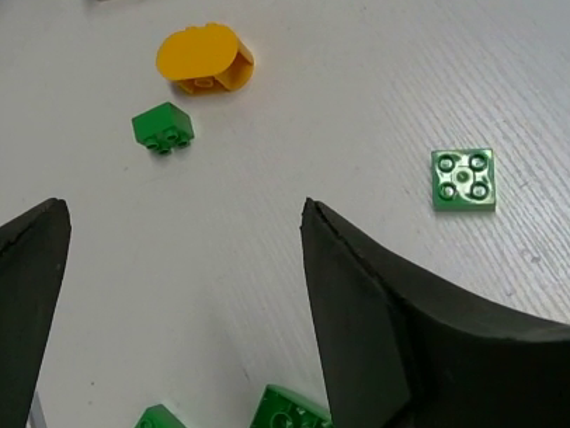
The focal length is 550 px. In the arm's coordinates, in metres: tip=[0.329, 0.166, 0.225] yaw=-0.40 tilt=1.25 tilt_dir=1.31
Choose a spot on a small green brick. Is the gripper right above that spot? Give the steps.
Small green brick: pixel (163, 128)
Going straight down, the gripper lands at: (338, 286)
Gap right in the picture ~ -0.106 m
Gap up in the picture ~ 0.107 m
Picture right, in the arm's axes = (cos(yaw), sin(yaw)) = (cos(-0.40), sin(-0.40)) = (0.921, -0.389)
Picture up, in the arm's axes = (-sin(yaw), cos(yaw)) = (0.389, 0.921)
Move = gap right * picture right + gap up * picture up = -0.106 * (0.921, -0.389) + 0.107 * (0.389, 0.921) = (-0.056, 0.140) m
New position = tip + move = (0.329, 0.166) + (-0.056, 0.140) = (0.273, 0.306) m
Distance to move = sqrt((-0.056)**2 + 0.140**2) = 0.151 m
Lined up (within 0.02 m)? 0.151 >= 0.02, so no
